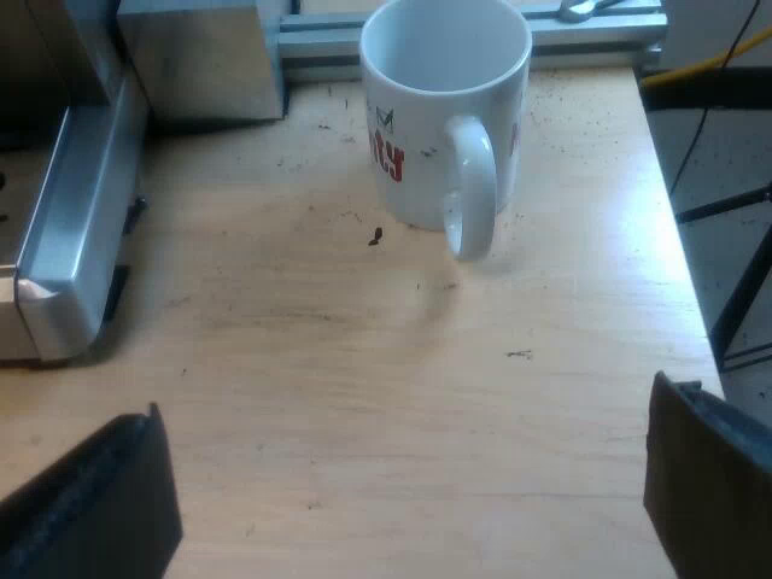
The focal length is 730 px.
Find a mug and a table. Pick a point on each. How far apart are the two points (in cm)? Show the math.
Mug: at (415, 156), depth: about 36.7 cm
Table: at (362, 362), depth: about 36.7 cm
Offset across the image: about 10.6 cm
Depth offset = 36.7 - 36.7 = 0.0 cm
Straight-line distance = sqrt(offset across the image^2 + depth offset^2) = sqrt(10.6^2 + 0.0^2) = 10.6 cm
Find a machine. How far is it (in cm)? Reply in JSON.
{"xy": [60, 243], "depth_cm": 35.3}
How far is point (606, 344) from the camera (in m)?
0.367
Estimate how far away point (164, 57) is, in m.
0.423
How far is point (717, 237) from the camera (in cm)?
146.3
